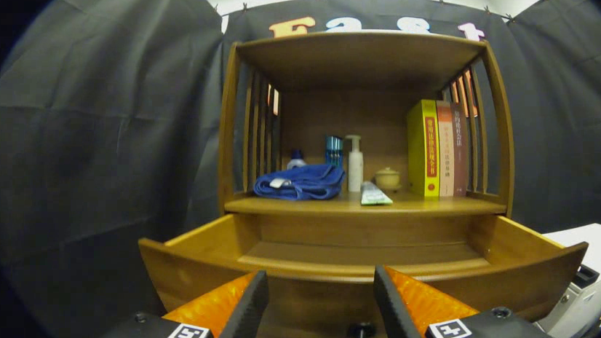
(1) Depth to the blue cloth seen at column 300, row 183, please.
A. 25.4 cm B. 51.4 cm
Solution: B
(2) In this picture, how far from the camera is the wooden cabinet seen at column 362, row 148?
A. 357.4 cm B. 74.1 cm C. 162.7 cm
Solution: B
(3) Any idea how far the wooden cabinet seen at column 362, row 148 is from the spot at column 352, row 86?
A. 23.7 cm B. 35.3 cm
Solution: A
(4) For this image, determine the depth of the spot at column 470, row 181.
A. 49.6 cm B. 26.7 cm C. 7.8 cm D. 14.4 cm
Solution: A
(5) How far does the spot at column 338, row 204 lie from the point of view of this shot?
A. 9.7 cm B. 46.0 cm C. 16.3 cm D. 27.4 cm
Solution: B
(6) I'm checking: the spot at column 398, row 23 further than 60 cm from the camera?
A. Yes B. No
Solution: A
